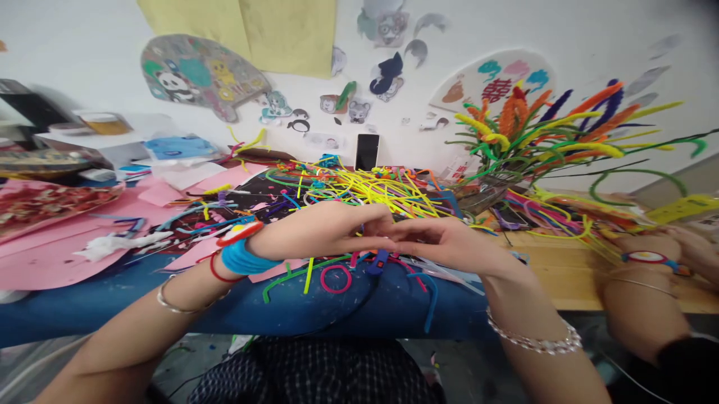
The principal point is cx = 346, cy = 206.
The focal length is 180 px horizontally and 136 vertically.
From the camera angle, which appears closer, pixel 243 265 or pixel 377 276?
pixel 243 265

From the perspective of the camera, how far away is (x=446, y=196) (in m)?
0.51

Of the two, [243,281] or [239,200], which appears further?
[239,200]

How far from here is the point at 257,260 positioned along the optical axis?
0.469 feet

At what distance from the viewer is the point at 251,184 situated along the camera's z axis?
0.47m

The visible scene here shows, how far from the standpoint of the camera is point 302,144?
0.63 metres

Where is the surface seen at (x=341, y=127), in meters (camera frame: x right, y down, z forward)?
(-0.017, -0.338, 0.573)

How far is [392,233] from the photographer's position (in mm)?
200

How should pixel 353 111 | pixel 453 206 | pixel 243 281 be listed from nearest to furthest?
pixel 243 281
pixel 453 206
pixel 353 111

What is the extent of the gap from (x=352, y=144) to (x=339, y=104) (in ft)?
0.52

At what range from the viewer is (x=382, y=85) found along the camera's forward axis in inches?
18.76

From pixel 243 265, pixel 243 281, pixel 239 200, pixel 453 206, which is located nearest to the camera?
pixel 243 265

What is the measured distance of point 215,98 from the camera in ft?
1.63

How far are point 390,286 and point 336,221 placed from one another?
0.24 meters

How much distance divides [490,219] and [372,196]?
359 mm

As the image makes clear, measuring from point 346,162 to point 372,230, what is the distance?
21.41 inches

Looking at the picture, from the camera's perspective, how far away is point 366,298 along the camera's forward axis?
284 millimetres

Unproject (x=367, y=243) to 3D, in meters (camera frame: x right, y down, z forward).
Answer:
(0.020, 0.045, 0.163)

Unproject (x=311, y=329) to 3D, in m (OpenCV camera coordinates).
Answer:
(-0.053, 0.252, 0.274)

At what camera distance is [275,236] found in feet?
0.49

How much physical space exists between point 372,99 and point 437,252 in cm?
56.8

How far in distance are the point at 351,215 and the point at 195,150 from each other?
56.1 cm
